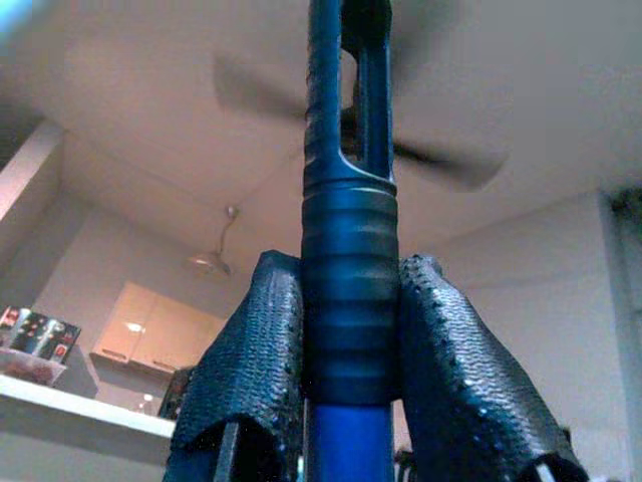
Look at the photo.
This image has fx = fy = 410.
What is the distance between the camera and the spot at pixel <410, 274>? A rough figure will do. -> 3 inches
What is the distance between the camera and the spot at pixel <346, 185>? A rough figure will do. -> 3 inches
What is the distance between the camera and the spot at pixel <329, 52>? A rough figure will do. -> 4 inches
What is the distance between the camera and the spot at pixel <299, 349>? A rough figure will do. -> 3 inches
What is the distance between the camera and the spot at pixel <461, 308>? A rough figure will do. -> 3 inches
